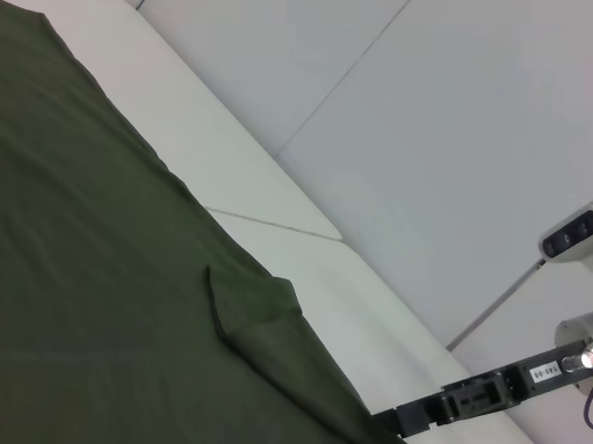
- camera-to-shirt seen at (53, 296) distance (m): 0.366
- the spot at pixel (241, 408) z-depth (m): 0.411
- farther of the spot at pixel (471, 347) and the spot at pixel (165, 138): spot at pixel (471, 347)
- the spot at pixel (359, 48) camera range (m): 0.963
